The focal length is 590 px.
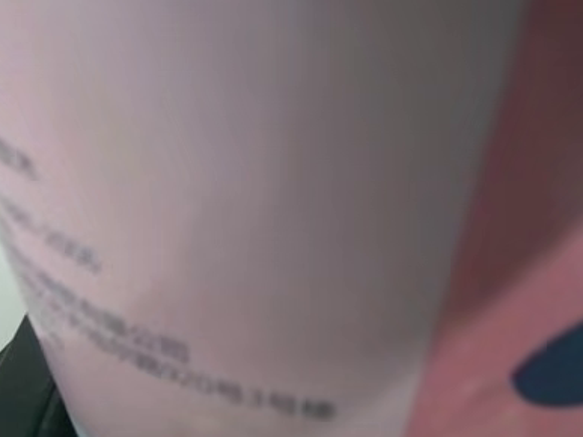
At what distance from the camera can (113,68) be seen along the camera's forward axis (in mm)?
36

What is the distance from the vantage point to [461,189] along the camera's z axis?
3.8 centimetres

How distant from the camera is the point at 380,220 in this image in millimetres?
39

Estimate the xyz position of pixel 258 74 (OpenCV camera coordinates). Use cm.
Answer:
(-0.2, -0.8, 3.5)

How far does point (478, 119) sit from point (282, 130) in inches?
0.45

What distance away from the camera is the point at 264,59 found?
0.034m

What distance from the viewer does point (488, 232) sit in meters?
0.040

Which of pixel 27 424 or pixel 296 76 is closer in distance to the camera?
pixel 296 76

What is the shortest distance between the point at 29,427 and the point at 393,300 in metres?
0.039

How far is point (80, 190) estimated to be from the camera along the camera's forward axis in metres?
0.042

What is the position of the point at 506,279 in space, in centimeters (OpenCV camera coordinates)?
(1.5, 0.4, 4.2)

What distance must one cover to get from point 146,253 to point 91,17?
0.054 ft

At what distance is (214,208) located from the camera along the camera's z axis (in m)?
0.039

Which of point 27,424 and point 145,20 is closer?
point 145,20

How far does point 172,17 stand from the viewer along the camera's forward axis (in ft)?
0.112

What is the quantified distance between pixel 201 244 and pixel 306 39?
1.6 cm

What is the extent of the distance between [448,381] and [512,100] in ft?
0.075

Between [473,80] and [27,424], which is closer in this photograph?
[473,80]

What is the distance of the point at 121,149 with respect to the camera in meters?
0.039

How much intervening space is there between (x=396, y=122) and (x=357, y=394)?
0.023 meters

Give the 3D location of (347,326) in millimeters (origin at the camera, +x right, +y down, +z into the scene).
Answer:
(4, 8, 43)
